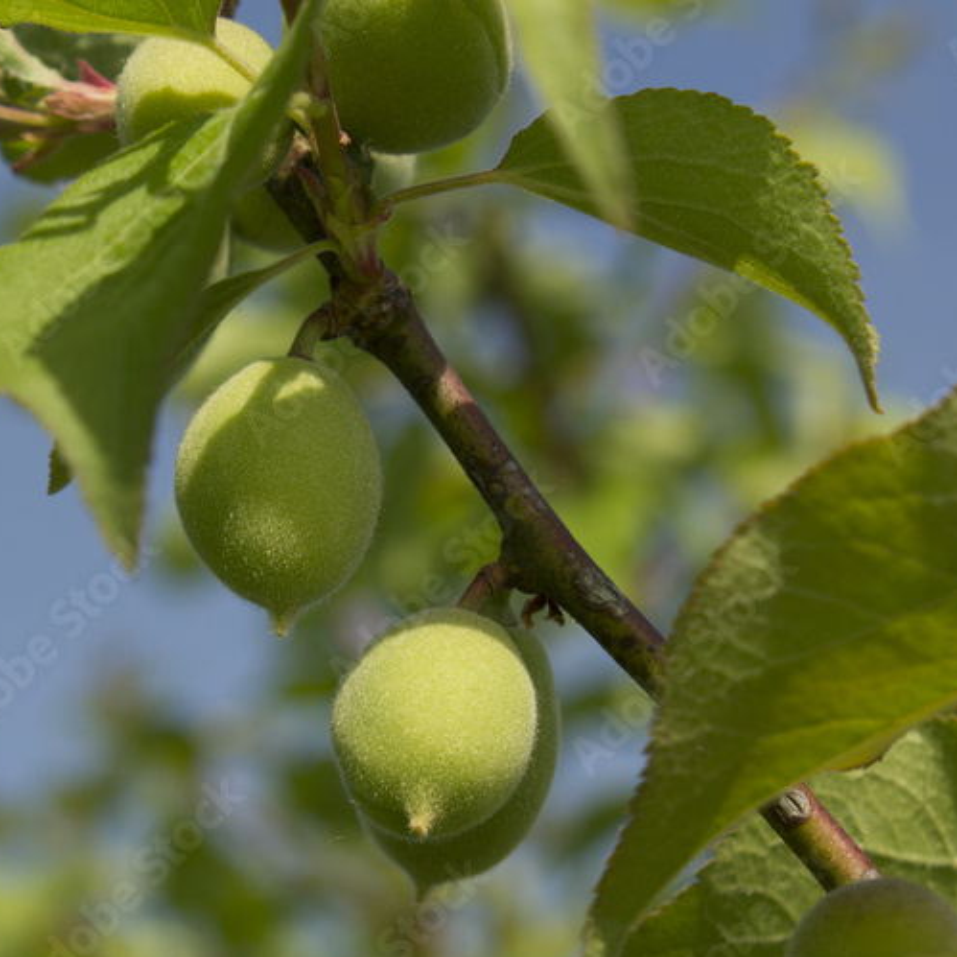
Q1. which of the green plum at (280,484) and the surface at (950,547) does the camera see from farther away
A1. The green plum at (280,484).

Q2. Say how far the green plum at (280,484) is from the surface at (950,547).
A2. About 71 mm.

Q3. How far off is the surface at (342,223) from whoever took this picture?
A3. About 240 mm.

Q4. Find the depth of the surface at (321,112).
A4. About 237 mm.

Q5. Work out how far the surface at (70,263) is from the camera's viewpoint.
A5. About 216 mm.

